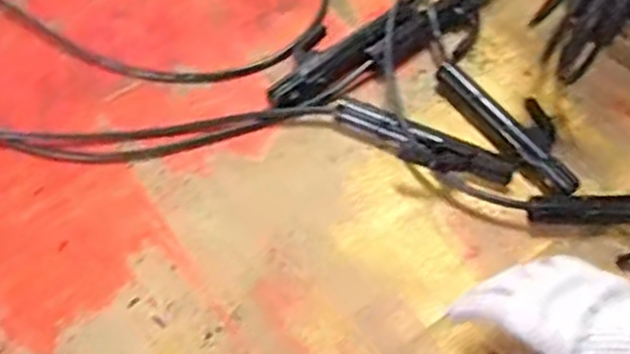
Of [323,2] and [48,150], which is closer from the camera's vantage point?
[48,150]

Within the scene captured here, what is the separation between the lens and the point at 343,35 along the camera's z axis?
85.0cm

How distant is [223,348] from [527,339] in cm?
27.9

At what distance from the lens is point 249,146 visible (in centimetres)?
77.8

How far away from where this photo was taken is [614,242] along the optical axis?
0.700 meters

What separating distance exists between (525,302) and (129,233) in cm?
39.4

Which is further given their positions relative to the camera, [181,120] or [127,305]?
[181,120]

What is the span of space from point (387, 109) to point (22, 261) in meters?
0.397

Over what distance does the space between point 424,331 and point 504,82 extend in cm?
29.9

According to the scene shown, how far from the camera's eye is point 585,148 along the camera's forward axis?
30.18 inches

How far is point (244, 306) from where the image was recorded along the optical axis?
2.273ft

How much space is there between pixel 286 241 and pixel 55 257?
22.4 cm

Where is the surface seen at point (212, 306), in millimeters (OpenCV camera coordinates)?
(-96, 123, 696)

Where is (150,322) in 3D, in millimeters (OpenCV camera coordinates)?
(-153, 137, 693)

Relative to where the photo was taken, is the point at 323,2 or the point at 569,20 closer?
the point at 569,20

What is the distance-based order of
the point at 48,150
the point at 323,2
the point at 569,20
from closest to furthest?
the point at 569,20
the point at 48,150
the point at 323,2

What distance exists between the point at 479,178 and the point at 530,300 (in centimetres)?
20.0

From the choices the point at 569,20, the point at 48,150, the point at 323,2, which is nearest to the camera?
the point at 569,20

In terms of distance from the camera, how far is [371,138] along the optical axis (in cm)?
76.3

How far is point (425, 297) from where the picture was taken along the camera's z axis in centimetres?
69.0

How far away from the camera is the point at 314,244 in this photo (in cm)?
72.2

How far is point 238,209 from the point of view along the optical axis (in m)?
0.748

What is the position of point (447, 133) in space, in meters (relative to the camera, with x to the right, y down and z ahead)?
(0.142, -0.046, 0.771)
